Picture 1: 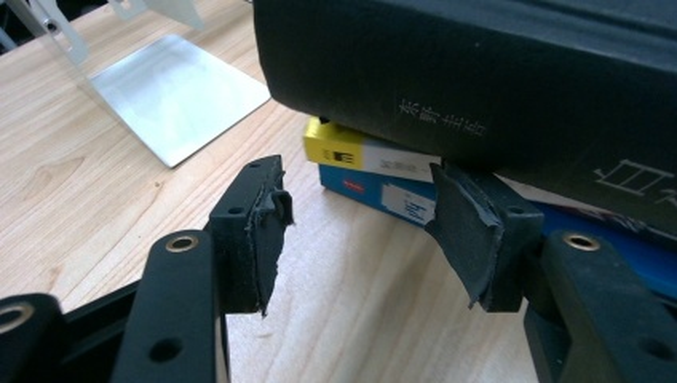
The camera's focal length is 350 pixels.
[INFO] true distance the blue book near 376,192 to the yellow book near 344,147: 4.7 centimeters
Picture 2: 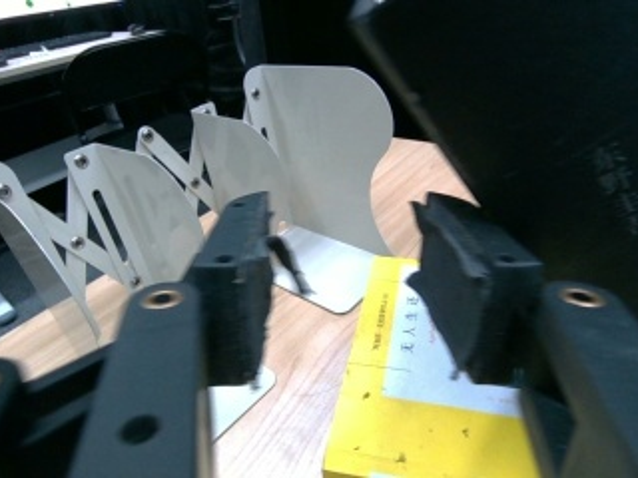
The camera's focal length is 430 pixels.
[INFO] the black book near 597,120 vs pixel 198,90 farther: Pixel 198,90
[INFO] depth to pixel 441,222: 9.7 centimeters
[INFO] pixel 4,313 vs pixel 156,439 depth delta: 140.2 centimeters
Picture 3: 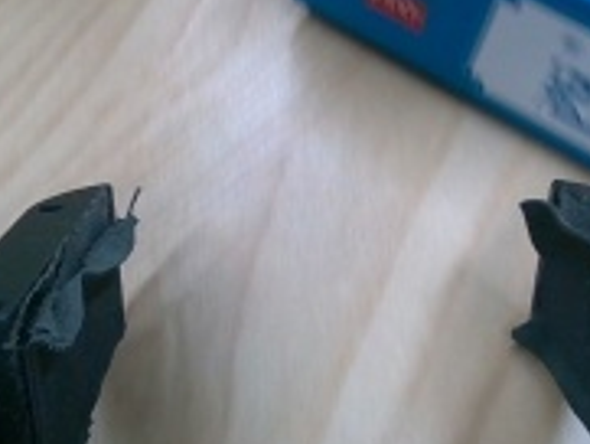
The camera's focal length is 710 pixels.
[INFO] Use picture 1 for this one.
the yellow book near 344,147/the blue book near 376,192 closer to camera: The yellow book
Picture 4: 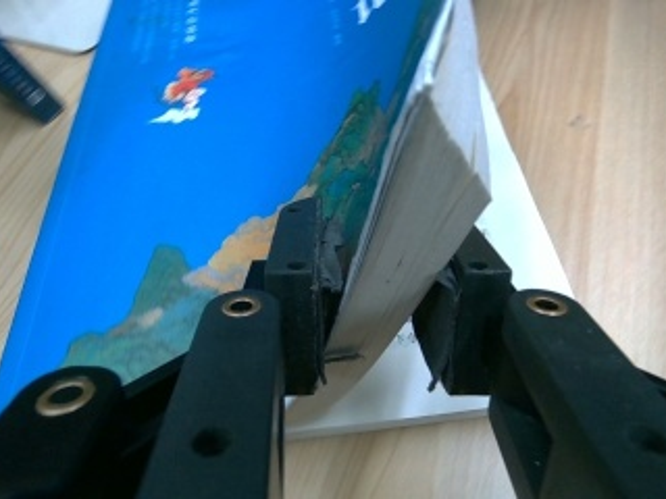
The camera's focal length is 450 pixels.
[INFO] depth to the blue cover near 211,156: 16.8 centimeters
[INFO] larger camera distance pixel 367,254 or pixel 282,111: Pixel 282,111
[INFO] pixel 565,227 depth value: 17.0 centimeters
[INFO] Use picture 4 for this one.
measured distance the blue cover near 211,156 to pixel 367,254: 11.1 centimeters
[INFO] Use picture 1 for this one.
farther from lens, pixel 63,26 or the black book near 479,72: Pixel 63,26
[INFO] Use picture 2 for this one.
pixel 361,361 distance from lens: 22.7 centimeters
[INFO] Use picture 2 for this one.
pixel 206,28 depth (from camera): 179.7 centimeters
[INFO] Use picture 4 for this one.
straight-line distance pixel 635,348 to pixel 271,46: 17.9 centimeters
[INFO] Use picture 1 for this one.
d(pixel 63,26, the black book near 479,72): 28.6 centimeters
